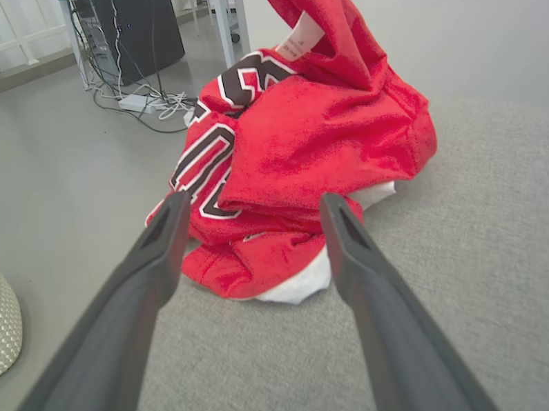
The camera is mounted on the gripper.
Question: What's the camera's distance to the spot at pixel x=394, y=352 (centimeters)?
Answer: Around 6.2 centimeters.

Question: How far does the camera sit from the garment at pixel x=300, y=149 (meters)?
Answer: Around 0.206 meters.

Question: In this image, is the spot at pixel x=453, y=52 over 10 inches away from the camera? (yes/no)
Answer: Yes.

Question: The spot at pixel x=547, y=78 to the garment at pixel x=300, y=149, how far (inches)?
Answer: Around 24.3 inches.

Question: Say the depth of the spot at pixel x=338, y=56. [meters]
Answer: Around 0.224 meters.

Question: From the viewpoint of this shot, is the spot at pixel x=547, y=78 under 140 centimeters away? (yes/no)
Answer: Yes.

